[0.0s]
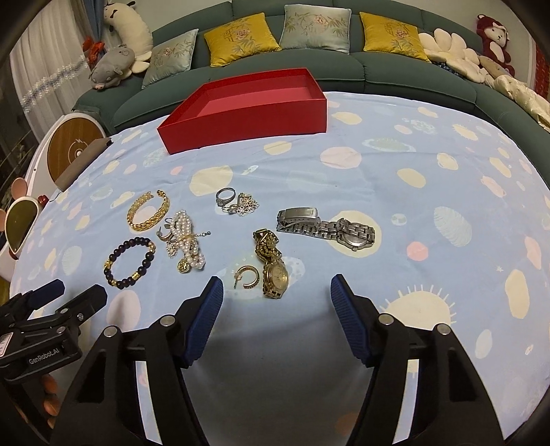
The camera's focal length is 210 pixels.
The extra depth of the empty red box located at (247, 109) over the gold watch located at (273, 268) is 99 mm.
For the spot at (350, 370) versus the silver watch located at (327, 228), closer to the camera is the spot at (350, 370).
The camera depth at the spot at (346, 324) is 89 mm.
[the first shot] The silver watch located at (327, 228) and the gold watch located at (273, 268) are 56 mm apart.
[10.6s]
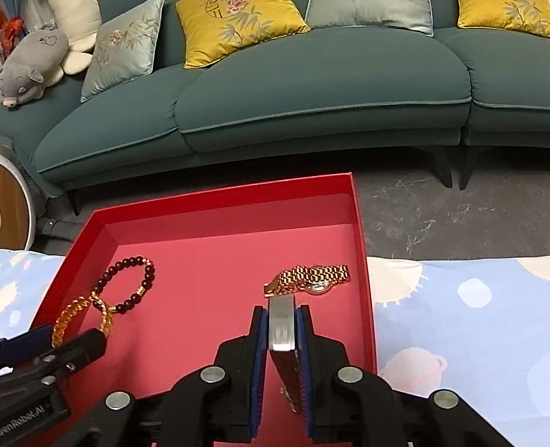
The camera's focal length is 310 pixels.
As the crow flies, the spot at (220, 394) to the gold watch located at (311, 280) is 143 mm.
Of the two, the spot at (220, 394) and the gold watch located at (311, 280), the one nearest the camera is the spot at (220, 394).
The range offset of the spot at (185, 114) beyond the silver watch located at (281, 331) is 610 mm.
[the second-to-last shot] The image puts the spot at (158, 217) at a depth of 203 mm.
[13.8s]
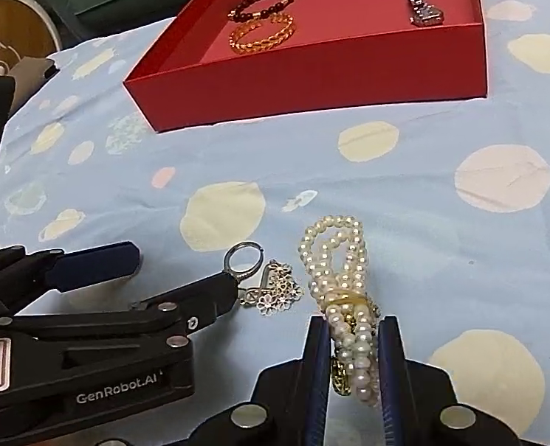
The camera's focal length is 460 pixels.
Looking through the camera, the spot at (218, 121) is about 307 mm away.
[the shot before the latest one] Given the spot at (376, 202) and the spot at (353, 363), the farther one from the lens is the spot at (376, 202).
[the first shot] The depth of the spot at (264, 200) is 196 mm.
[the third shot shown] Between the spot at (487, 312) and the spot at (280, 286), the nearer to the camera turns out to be the spot at (487, 312).
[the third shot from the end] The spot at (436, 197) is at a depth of 168 mm.
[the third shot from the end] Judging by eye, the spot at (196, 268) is 160 mm from the camera.
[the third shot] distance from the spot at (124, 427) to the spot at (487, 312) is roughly 169 mm
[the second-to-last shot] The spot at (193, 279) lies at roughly 240 mm from the camera.
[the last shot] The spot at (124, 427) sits 191 mm from the camera.
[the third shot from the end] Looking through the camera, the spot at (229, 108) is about 371 mm away.
